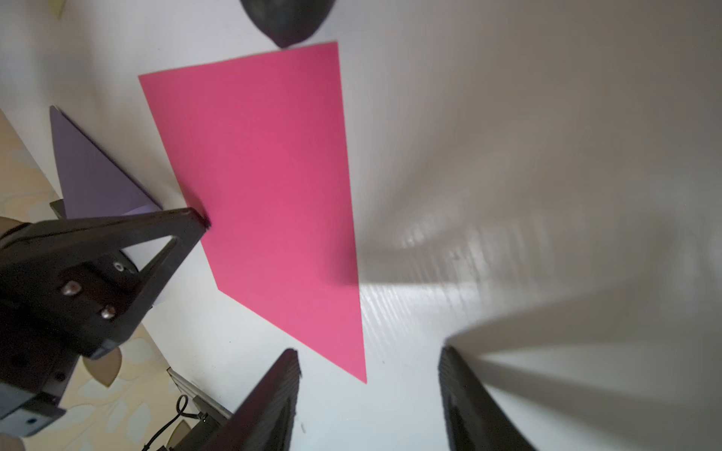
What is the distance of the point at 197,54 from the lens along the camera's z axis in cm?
9.8

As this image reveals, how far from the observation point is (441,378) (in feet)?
0.317

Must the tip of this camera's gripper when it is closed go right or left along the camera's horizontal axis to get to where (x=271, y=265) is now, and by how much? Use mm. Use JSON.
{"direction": "left", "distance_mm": 51}

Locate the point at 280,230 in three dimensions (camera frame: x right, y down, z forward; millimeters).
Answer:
(-39, 4, 116)

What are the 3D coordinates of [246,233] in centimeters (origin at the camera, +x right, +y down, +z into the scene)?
(-6.4, 0.6, 13.5)

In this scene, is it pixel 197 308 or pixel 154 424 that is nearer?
pixel 197 308

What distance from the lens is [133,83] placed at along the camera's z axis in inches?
5.30

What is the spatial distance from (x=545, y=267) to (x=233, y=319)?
0.217m

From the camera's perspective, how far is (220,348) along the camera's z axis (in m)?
0.262

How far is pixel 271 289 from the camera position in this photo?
0.475ft

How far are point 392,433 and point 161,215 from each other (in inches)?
6.78

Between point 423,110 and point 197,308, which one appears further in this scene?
point 197,308

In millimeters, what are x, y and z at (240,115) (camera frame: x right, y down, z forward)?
(-49, -39, 98)

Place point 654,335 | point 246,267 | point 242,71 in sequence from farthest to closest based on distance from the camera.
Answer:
point 246,267 → point 242,71 → point 654,335

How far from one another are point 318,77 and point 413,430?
15.1cm

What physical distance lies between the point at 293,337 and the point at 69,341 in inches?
5.07

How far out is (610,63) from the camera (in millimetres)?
45

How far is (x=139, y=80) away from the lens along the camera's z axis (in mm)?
131

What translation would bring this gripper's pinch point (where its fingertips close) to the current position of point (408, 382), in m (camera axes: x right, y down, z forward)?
(0.019, 0.016, 0.018)

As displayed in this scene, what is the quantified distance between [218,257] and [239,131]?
9.9 centimetres

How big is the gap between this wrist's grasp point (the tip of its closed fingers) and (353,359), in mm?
37

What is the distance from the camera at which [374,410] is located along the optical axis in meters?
0.138

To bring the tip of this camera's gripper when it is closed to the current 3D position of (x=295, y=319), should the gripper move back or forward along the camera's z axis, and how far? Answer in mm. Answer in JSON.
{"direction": "forward", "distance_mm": 49}

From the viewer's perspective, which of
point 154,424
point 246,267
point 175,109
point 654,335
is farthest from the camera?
point 154,424

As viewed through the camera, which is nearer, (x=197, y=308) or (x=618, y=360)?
(x=618, y=360)

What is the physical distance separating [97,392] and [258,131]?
0.870m

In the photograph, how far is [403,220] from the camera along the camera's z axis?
8.1 centimetres
